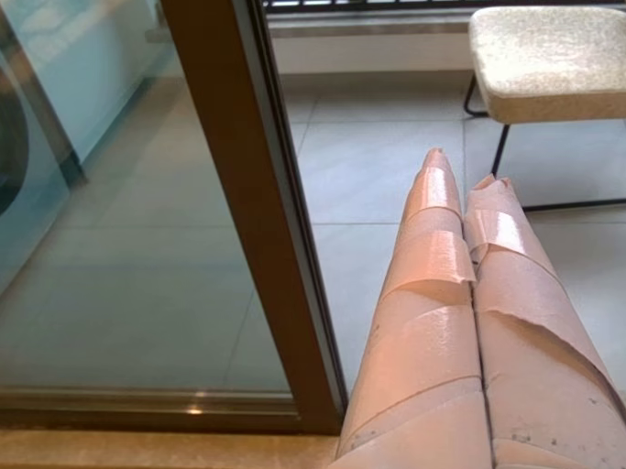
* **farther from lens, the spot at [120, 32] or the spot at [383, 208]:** spot at [383, 208]
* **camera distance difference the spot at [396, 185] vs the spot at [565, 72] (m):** 0.4
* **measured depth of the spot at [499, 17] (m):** 1.9
